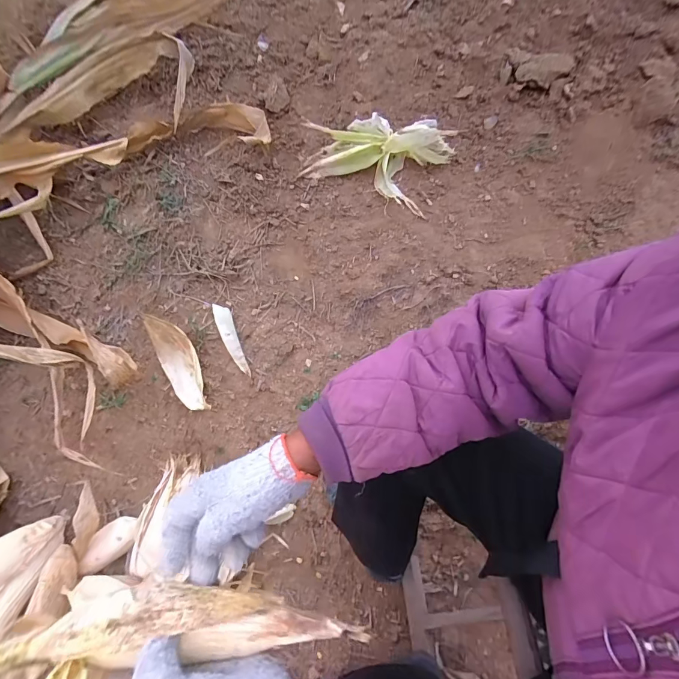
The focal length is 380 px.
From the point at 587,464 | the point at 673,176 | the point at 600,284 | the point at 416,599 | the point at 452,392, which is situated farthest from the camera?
the point at 673,176

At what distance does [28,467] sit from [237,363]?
18.30 inches

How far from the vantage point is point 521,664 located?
0.405m

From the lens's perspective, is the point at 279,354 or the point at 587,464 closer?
the point at 587,464

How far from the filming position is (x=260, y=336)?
768mm

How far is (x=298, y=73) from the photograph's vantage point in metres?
0.911

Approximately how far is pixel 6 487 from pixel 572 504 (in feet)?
3.041

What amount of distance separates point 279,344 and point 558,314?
0.558m

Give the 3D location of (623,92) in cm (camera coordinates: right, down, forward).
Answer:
(60.7, -52.9, 80.7)

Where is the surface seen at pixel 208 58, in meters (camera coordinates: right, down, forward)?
(-0.311, -0.665, 0.893)

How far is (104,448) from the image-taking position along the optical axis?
0.739m

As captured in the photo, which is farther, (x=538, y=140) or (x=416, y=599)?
(x=538, y=140)

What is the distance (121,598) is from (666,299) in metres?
0.422

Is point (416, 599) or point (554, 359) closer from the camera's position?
point (554, 359)

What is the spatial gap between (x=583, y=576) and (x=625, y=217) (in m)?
0.809

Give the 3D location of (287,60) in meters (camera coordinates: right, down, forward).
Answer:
(-0.126, -0.675, 0.913)

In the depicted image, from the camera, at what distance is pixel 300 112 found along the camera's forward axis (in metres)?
0.881

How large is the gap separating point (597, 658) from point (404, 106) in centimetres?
97.6

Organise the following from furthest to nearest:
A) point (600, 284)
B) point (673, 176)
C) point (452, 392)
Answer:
point (673, 176) > point (452, 392) > point (600, 284)

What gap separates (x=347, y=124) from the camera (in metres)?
0.863

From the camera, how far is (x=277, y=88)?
0.869 m

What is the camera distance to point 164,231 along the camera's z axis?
0.823 metres

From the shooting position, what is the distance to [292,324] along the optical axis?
78.1 cm
